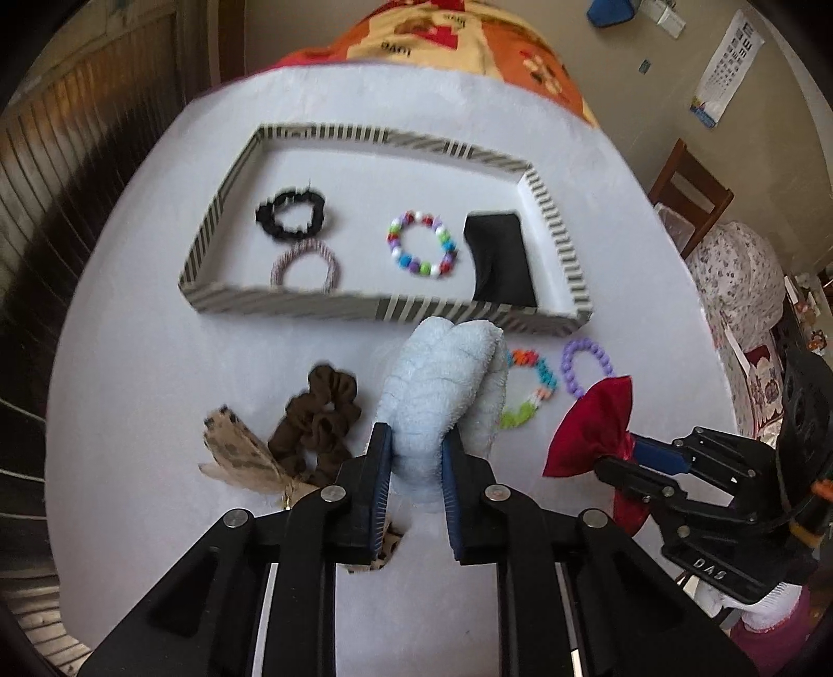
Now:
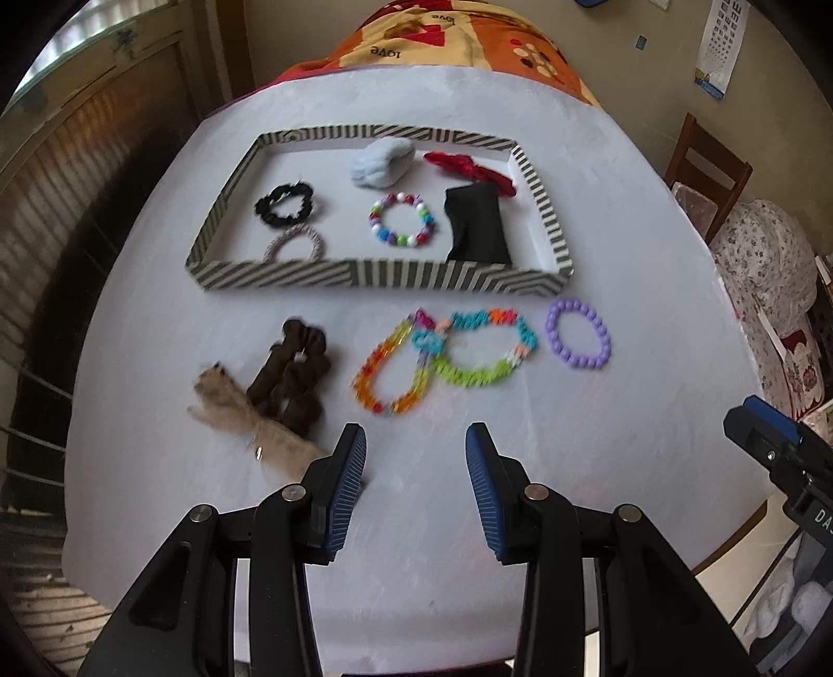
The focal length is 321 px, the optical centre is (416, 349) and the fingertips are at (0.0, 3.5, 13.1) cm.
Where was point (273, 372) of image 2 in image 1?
[298, 423]
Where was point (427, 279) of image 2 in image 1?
[456, 319]
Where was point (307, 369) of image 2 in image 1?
[340, 421]
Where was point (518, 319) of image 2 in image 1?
[540, 361]
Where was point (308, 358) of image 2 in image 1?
[337, 407]
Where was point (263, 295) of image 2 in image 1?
[271, 325]
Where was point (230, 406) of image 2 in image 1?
[254, 466]
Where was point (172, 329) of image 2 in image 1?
[162, 354]
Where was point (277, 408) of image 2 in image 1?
[303, 462]
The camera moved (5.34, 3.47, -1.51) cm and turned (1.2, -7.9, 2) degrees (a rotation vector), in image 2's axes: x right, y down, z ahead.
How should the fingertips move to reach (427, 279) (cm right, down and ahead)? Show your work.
Same point in image 1: (456, 319)
Lens distortion: small
Without the rotation = (456, 319) rotated by (-1.2, 7.9, -2) degrees = (501, 323)
Disparity in x = 501 - 427 = 74 px
Pixels from centre = 501 - 416 = 85 px
Depth = (focal length * move right - pixels from centre * move ahead) / disparity = (321 * 5.34 - 85 * (-1.51)) / 74 = (1714.14 - (-128.35)) / 74 = 1842.49 / 74 = 24.9 cm
Right of the camera = (x - centre x) * depth / focal length = (427 - 416) * 24.9 / 321 = 0.9 cm
Down from the camera = (y - centre y) * depth / focal length = (279 - 349) * 24.9 / 321 = -5.4 cm
From the fingertips = (right, down, depth) - fingertips = (0.9, -5.4, 24.9) - (0.0, 3.5, 13.1) = (0.9, -8.9, 11.8) cm
Between the fingers? no
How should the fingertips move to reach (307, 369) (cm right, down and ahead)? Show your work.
Same point in image 1: (340, 421)
Lens distortion: small
Without the rotation = (340, 421) rotated by (-1.2, 7.9, -2) degrees = (388, 428)
Disparity in x = 388 - 307 = 81 px
Pixels from centre = 388 - 416 = -28 px
Depth = (focal length * move right - pixels from centre * move ahead) / disparity = (321 * 5.34 - (-28) * (-1.51)) / 81 = (1714.14 - 42.28) / 81 = 1671.86 / 81 = 20.6 cm
Right of the camera ~ -7.3 cm
Down from the camera ~ 1.3 cm
From the fingertips = (right, down, depth) - fingertips = (-7.3, 1.3, 20.6) - (0.0, 3.5, 13.1) = (-7.3, -2.2, 7.5) cm
Between the fingers? no
